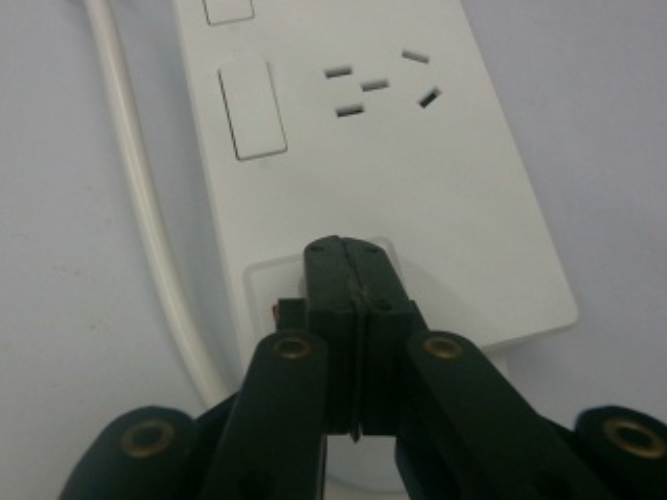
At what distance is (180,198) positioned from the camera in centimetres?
14.0

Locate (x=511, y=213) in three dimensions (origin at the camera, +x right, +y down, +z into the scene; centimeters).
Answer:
(4.6, -1.0, 12.2)

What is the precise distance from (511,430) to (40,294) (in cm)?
13.0

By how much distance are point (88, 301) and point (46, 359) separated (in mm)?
20

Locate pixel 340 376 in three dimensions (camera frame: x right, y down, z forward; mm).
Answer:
(1, 22, 79)

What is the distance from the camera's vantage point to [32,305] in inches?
5.00

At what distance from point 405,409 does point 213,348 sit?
2.72 inches

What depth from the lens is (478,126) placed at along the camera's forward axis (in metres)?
0.128

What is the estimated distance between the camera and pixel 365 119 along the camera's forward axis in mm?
125

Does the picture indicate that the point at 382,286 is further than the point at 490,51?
No

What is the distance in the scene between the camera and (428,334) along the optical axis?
7.7 cm

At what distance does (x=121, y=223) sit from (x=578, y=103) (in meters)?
0.159

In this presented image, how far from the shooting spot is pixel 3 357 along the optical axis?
0.122 meters

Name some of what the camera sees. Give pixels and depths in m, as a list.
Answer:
- power strip (380, 157): 0.122 m

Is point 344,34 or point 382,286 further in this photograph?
point 344,34

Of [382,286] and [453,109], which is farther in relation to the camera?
[453,109]

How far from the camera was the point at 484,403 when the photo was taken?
6.3 centimetres

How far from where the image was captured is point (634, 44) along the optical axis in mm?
172
